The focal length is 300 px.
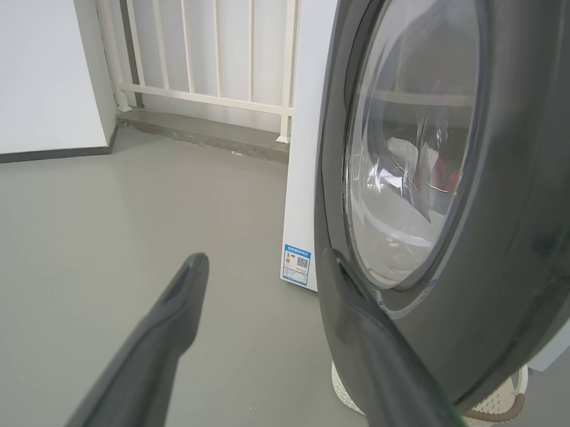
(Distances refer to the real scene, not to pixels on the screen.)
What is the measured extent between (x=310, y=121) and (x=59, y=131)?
1.297m

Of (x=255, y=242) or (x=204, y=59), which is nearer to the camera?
(x=255, y=242)

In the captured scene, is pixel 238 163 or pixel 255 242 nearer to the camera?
pixel 255 242

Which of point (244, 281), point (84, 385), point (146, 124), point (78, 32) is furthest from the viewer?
point (146, 124)

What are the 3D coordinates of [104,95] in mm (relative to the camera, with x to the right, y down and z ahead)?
(-868, -570, 1348)

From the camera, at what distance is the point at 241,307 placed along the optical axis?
2.196 feet

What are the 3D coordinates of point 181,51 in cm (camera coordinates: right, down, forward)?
(-46.8, -73.6, 128.4)

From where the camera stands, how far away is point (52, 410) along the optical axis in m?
0.449

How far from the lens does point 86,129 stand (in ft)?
4.134

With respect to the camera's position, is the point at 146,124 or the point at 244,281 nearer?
the point at 244,281

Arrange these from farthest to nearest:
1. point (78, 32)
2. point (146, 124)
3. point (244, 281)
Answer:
point (146, 124) → point (78, 32) → point (244, 281)

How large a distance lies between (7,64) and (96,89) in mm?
327

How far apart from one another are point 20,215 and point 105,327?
636 mm

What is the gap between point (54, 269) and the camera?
723mm

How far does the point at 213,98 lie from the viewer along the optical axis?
1.335m

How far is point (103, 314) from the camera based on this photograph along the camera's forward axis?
0.619 metres

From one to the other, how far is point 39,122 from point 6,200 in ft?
1.355

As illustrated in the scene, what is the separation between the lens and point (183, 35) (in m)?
1.235

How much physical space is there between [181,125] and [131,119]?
29.5 centimetres

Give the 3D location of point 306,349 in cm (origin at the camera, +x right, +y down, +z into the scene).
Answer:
(4.2, 27.3, 59.1)

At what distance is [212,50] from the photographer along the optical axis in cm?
123.5

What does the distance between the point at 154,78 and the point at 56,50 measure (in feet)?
1.357

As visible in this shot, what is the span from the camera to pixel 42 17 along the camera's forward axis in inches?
40.38
